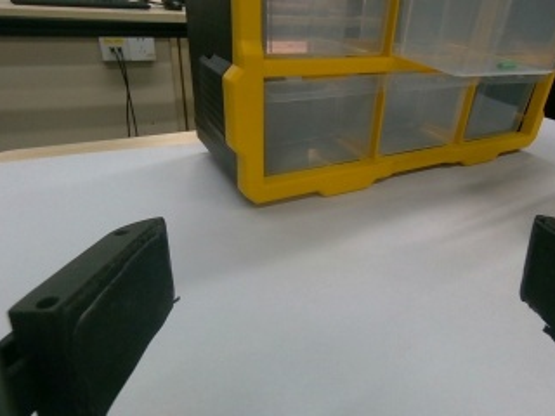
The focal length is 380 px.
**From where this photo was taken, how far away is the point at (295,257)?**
roughly 10.6 inches

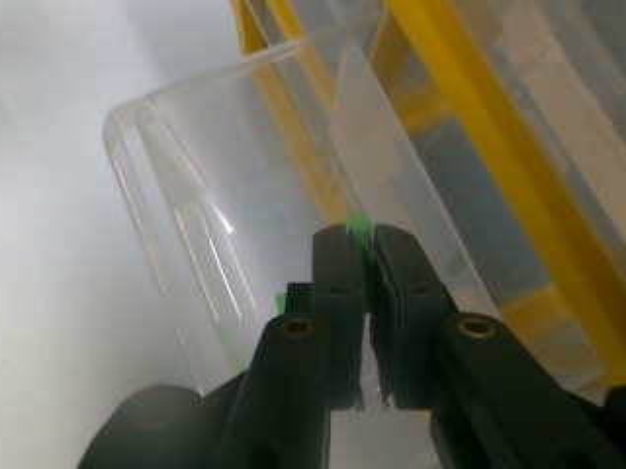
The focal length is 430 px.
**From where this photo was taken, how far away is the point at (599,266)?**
roughly 3.8 inches

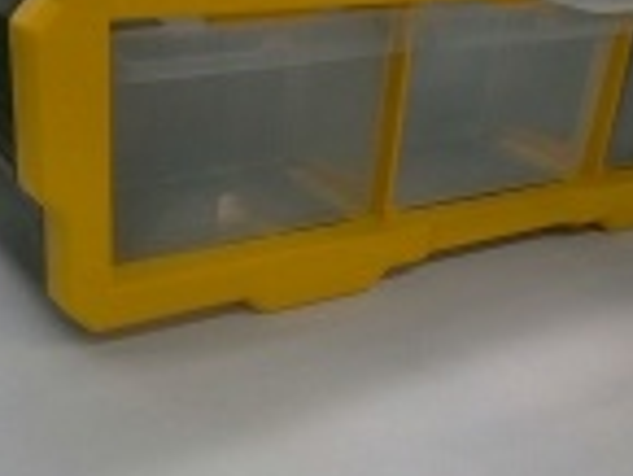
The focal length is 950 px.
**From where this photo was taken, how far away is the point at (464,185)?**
roughly 16.2 inches

